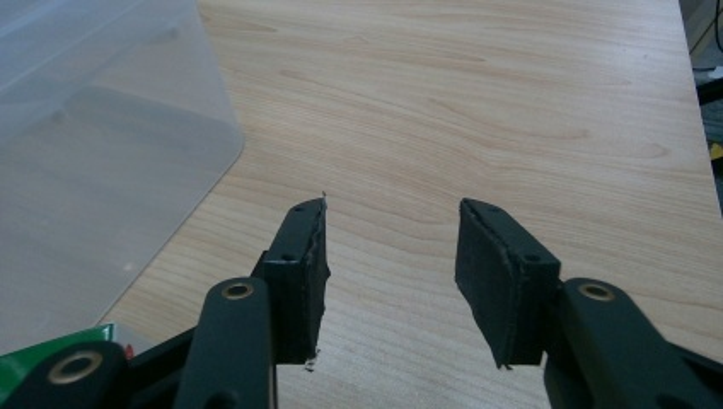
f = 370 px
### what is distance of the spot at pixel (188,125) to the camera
Estimated at 18.9 cm.

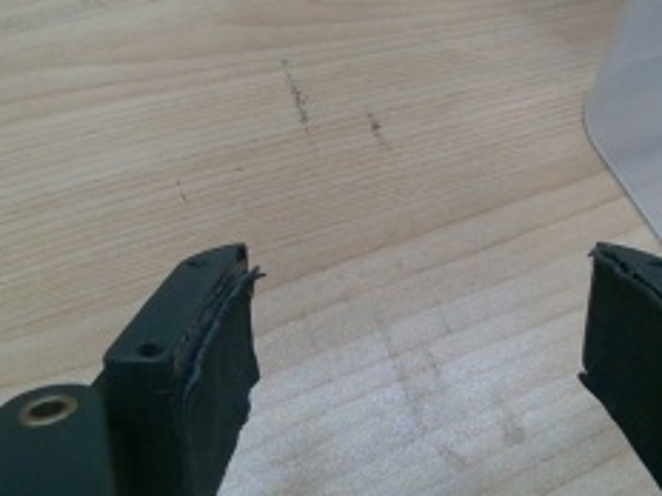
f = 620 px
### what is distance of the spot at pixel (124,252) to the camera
Estimated at 18.1 cm.

